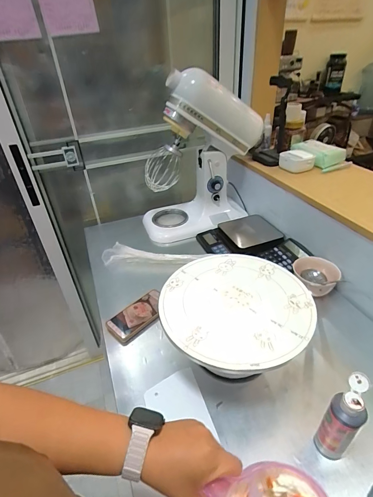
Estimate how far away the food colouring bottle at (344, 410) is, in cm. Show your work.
Opposite edges: (369, 380), (318, 452)
True size across the view ≈ 13.3 cm
Size in the image = sqrt((369 - 318)^2 + (452 - 380)^2) = 88 px
Focal length ≈ 290 px
Distance = focal length * true size / size in the image = 290 * 13.3 / 88 = 43.8 cm
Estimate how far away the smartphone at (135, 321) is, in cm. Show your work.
Opposite edges: (108, 331), (159, 293)
True size across the view ≈ 15.6 cm
Size in the image = sqrt((159 - 108)^2 + (331 - 293)^2) = 64 px
Distance = focal length * true size / size in the image = 290 * 15.6 / 64 = 70.7 cm
